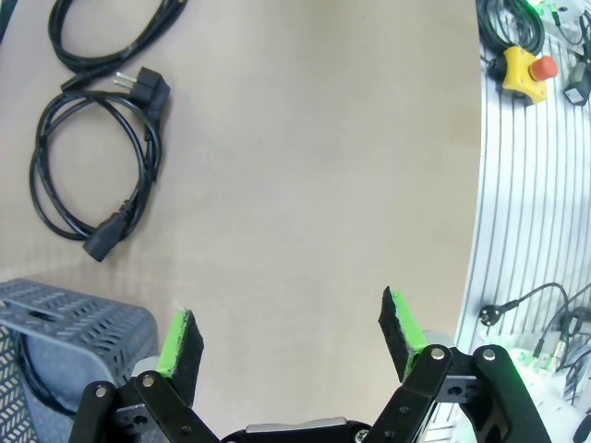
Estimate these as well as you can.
**Question:** Can you tell me which is farther away, the surface at <99, 270> or the surface at <456, 389>?
**Answer:** surface at <99, 270>

**Question:** Can you tell me which is farther away, the surface at <552, 164> or the surface at <110, 76>?
**Answer:** surface at <552, 164>

**Question:** Let me know the depth of the surface at <332, 389>. I need it in centimeters. No need to be exact. Just the number.
**Answer:** 32

**Question:** i need the depth for the surface at <49, 422>
I need it in centimeters. No need to be exact. Just the number.
**Answer:** 30

**Question:** What distance separates the surface at <441, 161> from the camera? I need it in centimeters. No need to be exact. Just the number.
**Answer:** 31

**Question:** Find the real distance, not the image one, between the surface at <49, 422> and the surface at <110, 76>. I need it in centimeters. No need to be exact. Just the number.
**Answer:** 43

**Question:** Tell me the distance between the surface at <456, 389> and the surface at <332, 389>. I need it in centimeters. No need to be exact. Just the number.
**Answer:** 26

